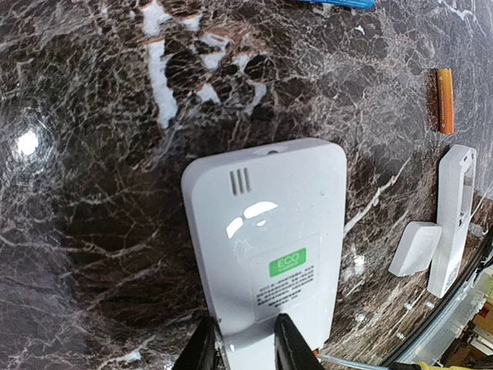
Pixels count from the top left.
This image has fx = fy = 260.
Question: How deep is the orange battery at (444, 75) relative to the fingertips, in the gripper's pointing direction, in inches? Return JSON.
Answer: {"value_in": 3.0}

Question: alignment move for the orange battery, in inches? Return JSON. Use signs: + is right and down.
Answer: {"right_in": 4.8, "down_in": -4.0}

